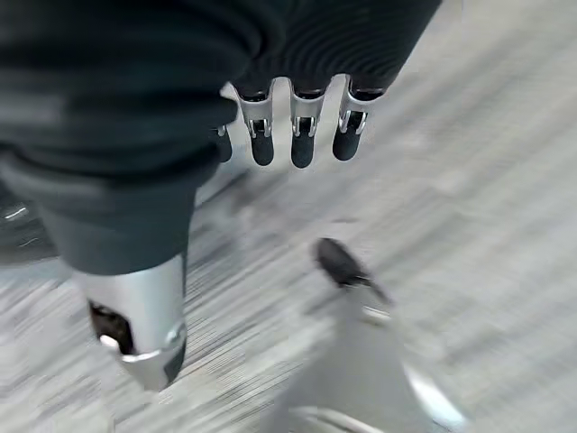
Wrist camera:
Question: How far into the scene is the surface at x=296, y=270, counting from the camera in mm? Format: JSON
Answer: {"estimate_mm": 599}

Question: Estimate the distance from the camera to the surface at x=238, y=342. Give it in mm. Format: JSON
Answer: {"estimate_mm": 622}

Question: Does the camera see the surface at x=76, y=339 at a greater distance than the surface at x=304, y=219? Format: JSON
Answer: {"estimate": true}

